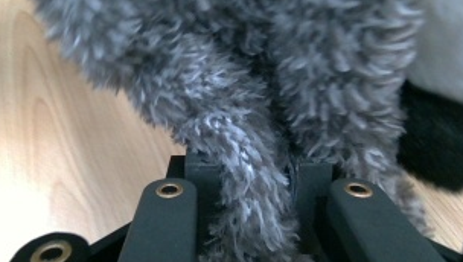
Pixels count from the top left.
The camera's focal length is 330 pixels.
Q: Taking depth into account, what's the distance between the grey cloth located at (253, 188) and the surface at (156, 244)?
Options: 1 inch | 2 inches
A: 1 inch
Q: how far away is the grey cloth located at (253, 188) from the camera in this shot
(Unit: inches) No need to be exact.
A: 3 inches
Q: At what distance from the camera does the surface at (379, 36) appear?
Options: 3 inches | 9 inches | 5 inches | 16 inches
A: 3 inches
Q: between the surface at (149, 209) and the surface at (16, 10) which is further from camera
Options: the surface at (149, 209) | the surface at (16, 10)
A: the surface at (16, 10)
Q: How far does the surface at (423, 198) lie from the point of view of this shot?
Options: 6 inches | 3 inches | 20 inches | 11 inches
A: 6 inches
